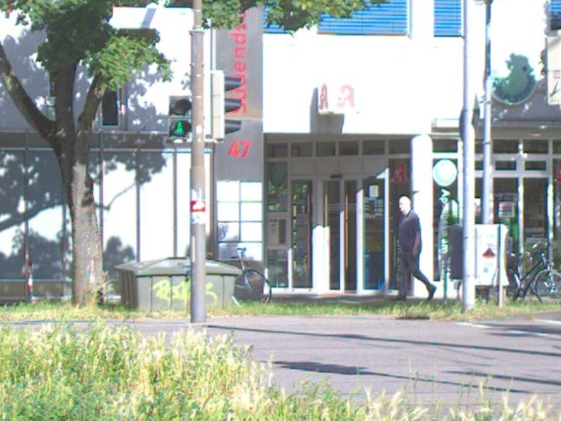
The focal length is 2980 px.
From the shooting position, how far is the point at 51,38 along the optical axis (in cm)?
5071

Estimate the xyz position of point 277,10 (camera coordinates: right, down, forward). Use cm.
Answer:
(-4, -347, 5198)

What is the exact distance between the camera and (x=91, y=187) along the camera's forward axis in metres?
45.7

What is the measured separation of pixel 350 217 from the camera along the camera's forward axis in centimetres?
5551

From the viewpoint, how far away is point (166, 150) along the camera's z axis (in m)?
51.4

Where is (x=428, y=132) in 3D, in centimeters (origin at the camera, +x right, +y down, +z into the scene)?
(265, -139, 5374)

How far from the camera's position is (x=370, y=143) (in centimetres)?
5518

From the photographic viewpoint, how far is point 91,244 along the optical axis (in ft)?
167

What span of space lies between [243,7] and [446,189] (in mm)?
11544

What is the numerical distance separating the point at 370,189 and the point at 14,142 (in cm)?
781

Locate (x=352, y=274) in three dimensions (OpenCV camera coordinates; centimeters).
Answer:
(134, 118, 5562)

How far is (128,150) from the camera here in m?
51.2

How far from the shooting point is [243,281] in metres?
44.9

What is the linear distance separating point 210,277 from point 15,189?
21.8 ft

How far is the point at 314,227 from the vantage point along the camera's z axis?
56013mm
